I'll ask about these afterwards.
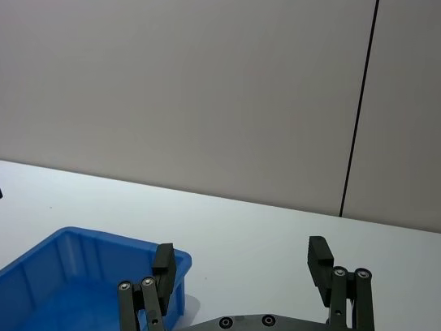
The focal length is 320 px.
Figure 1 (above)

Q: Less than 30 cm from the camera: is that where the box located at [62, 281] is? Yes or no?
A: no
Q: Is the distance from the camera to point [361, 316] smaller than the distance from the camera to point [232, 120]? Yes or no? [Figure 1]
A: yes
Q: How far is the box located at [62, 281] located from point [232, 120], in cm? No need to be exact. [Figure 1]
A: ~36 cm
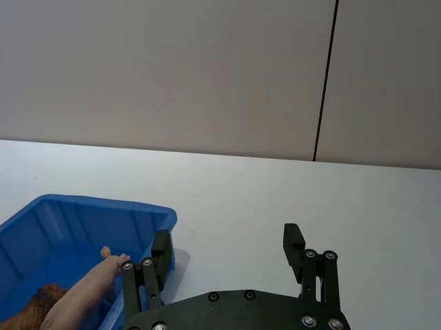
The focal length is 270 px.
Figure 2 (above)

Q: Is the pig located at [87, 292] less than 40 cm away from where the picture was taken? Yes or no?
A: yes
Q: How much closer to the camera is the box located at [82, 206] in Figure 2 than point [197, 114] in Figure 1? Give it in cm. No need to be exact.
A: 28 cm
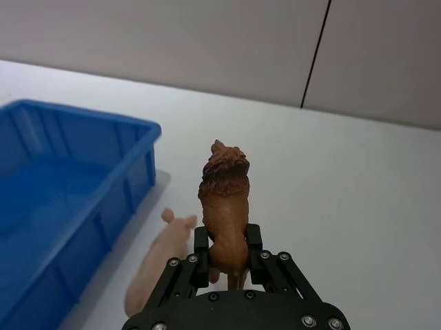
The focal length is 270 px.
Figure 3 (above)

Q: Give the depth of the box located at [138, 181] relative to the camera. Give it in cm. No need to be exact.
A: ~28 cm
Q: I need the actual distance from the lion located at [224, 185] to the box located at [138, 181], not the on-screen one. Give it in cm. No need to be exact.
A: ~14 cm
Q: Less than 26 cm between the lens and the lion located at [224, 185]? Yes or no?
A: yes
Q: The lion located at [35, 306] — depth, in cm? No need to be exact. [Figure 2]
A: ~24 cm
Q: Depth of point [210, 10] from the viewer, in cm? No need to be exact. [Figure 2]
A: ~44 cm
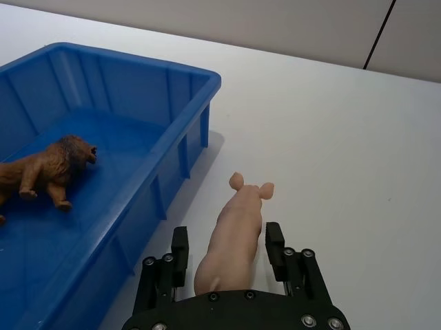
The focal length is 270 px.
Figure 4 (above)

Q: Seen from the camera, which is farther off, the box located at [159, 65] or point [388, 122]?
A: point [388, 122]
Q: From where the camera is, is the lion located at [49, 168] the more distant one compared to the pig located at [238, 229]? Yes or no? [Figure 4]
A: yes
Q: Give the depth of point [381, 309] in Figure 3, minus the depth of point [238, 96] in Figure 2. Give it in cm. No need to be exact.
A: -27 cm
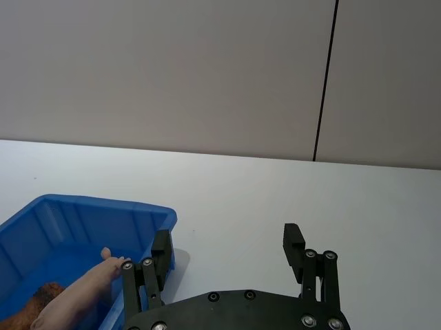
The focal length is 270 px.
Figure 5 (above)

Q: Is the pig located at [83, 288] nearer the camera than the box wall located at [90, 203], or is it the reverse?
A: the pig
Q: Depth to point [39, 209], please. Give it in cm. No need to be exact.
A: ~32 cm
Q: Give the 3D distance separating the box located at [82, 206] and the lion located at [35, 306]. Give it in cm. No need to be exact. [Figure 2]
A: ~11 cm
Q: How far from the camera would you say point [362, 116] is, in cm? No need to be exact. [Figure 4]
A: ~35 cm
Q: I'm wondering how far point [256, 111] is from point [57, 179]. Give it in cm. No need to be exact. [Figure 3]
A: ~34 cm
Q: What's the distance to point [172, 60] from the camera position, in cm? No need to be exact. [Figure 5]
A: ~49 cm
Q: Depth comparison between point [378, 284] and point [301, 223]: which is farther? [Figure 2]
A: point [301, 223]
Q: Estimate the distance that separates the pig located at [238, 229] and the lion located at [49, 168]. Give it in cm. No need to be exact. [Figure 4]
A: ~15 cm
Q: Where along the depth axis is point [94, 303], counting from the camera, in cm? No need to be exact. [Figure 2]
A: ~22 cm
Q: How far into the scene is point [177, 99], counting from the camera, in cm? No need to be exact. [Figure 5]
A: ~53 cm
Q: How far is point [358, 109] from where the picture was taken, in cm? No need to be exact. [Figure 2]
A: ~46 cm
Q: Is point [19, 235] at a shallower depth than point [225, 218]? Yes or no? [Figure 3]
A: no
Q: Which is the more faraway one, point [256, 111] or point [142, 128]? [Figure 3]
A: point [256, 111]
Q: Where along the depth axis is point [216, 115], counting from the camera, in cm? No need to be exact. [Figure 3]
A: ~47 cm
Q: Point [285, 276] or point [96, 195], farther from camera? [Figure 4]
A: point [96, 195]
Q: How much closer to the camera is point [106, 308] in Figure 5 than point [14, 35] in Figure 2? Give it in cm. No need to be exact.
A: 27 cm
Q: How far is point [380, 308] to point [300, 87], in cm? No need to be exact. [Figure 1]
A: ~34 cm
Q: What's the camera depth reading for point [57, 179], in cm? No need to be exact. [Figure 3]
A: ~31 cm
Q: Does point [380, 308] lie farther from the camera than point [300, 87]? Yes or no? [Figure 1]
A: no
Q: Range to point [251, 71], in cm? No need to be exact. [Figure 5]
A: ~47 cm
